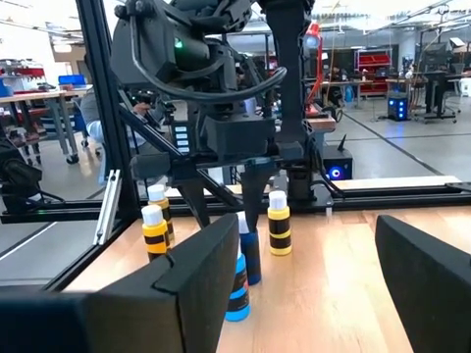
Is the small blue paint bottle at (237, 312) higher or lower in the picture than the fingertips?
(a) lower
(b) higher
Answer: a
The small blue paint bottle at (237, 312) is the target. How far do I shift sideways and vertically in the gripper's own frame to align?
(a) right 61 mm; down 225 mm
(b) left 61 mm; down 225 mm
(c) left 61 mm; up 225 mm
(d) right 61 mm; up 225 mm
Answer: b
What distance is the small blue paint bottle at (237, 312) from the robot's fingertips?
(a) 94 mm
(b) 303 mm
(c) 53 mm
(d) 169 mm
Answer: b
